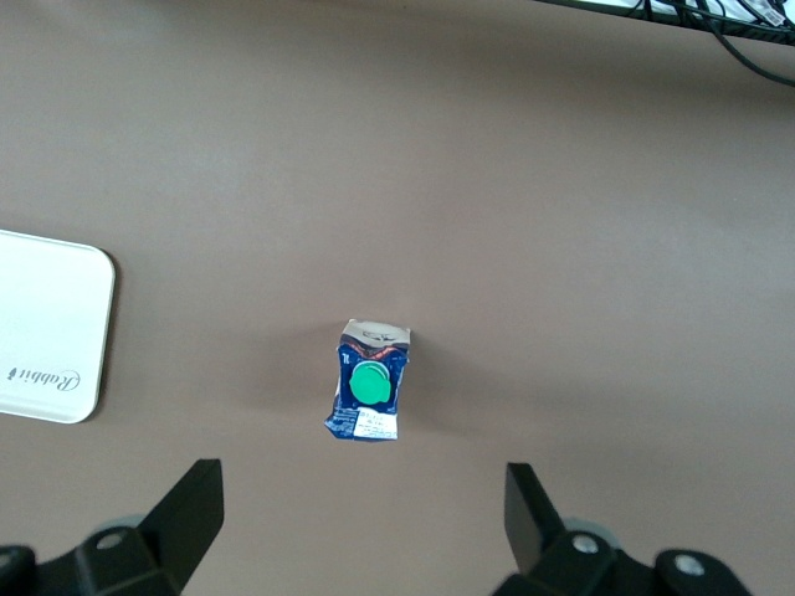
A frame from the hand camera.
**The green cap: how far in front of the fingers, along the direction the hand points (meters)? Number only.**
0.237

